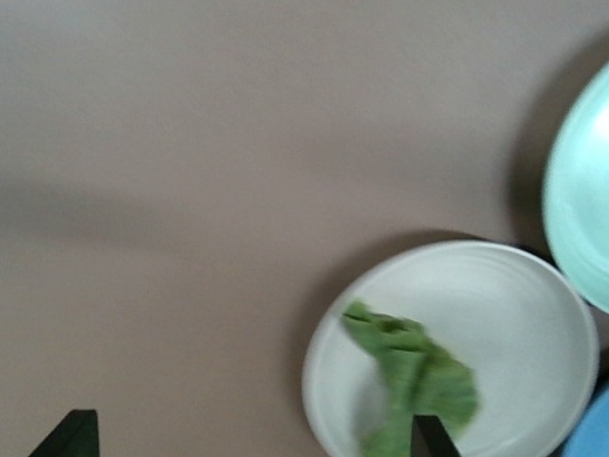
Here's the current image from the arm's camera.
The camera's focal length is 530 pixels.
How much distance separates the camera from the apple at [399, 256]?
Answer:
apple not visible
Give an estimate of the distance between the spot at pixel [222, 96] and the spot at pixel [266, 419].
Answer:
approximately 23.0 cm
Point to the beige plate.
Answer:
[533, 316]
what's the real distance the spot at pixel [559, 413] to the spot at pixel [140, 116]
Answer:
approximately 35.0 cm
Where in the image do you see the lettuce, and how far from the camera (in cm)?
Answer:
[407, 385], 35.9 cm
